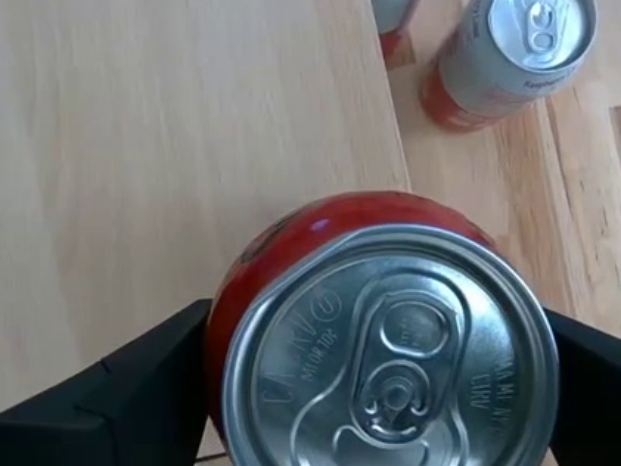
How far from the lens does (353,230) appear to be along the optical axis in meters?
0.07

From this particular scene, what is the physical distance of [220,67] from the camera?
0.20m

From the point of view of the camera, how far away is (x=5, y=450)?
0.04 m

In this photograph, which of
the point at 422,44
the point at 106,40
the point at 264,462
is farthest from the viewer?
the point at 422,44

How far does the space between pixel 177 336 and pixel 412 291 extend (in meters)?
0.04

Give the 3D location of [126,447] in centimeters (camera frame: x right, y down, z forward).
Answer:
(-2.5, 2.9, 6.5)

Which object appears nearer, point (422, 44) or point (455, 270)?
point (455, 270)

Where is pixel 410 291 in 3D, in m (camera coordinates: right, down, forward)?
(0.016, 0.009, 0.074)

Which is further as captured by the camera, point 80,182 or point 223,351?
point 80,182

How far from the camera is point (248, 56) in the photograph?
19.8cm

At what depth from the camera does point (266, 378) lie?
74mm

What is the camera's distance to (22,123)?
7.76 inches

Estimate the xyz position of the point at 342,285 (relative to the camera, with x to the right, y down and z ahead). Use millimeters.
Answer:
(5, 8, 74)

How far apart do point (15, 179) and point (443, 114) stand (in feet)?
0.81

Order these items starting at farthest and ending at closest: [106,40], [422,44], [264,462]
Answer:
[422,44], [106,40], [264,462]

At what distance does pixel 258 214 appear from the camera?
0.20 meters

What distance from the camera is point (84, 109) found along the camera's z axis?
0.648 ft

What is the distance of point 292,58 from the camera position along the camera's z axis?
198 millimetres

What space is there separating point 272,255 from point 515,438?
1.97 inches

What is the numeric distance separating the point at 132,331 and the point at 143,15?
0.13m

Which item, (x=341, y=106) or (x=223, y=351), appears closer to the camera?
(x=223, y=351)

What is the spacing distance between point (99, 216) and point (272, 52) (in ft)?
0.32

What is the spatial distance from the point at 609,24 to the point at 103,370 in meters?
0.42
